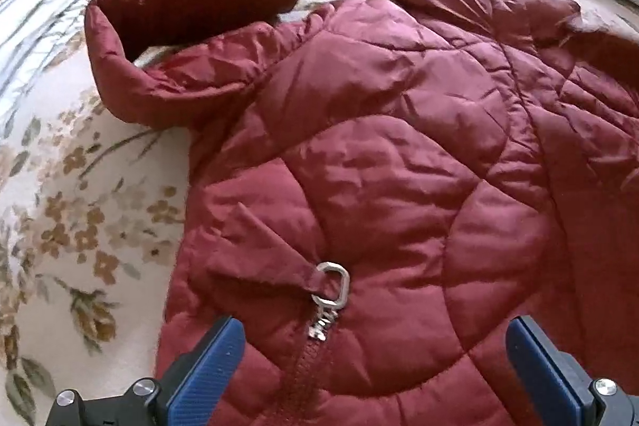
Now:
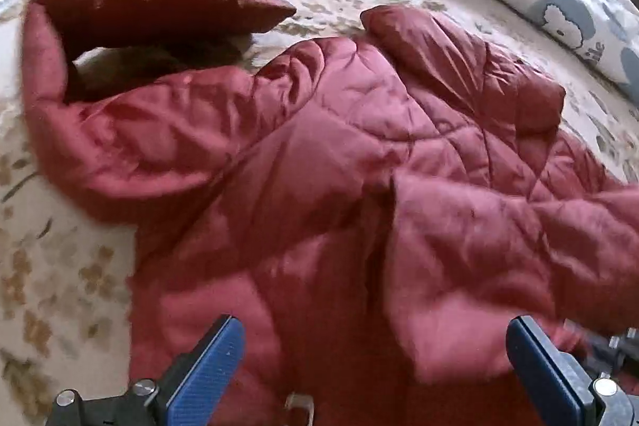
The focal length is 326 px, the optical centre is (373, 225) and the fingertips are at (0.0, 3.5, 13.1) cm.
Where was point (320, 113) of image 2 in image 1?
[330, 36]
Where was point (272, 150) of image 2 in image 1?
[293, 63]
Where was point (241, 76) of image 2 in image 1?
[262, 24]
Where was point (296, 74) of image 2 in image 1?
[310, 19]
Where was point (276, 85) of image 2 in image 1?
[292, 24]
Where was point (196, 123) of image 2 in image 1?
[229, 56]
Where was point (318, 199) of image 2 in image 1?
[337, 91]
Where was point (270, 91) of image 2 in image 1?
[288, 28]
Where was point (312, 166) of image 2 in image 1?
[328, 67]
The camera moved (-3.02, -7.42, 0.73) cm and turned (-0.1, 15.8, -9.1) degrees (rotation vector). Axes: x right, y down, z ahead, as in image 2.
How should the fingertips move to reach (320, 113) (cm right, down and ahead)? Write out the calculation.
In image 1: (330, 36)
Lens distortion: too large to triangulate
Depth by eye ~ 17.8 cm
Right of the camera ~ -3.1 cm
Down from the camera ~ -6.4 cm
From the fingertips = (right, down, depth) - fingertips = (-3.1, -6.4, 17.8) - (0.0, 3.5, 13.1) = (-3.1, -9.9, 4.7) cm
Is that point where the fingertips would close? no
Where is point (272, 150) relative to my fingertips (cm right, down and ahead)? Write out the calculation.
In image 1: (293, 63)
Lens distortion: too large to triangulate
Depth by eye ~ 15.7 cm
Right of the camera ~ -5.1 cm
Down from the camera ~ -3.8 cm
From the fingertips = (right, down, depth) - fingertips = (-5.1, -3.8, 15.7) - (0.0, 3.5, 13.1) = (-5.1, -7.3, 2.6) cm
Is that point where the fingertips would close? no
